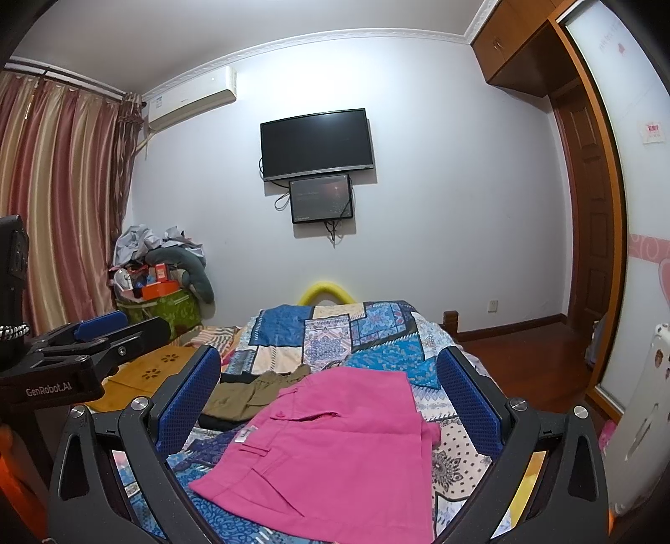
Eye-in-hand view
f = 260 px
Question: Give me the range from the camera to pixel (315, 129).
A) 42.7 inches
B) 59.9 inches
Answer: B)

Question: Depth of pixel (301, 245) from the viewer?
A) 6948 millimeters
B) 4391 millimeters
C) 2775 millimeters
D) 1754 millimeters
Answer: D)

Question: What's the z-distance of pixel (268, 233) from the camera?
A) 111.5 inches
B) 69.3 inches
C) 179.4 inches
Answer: B)

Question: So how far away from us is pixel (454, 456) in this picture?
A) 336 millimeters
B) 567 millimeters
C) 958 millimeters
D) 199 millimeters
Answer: A)

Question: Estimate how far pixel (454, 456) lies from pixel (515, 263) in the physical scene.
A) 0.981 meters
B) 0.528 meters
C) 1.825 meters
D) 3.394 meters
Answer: C)

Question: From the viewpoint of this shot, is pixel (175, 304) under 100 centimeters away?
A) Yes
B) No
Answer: B)

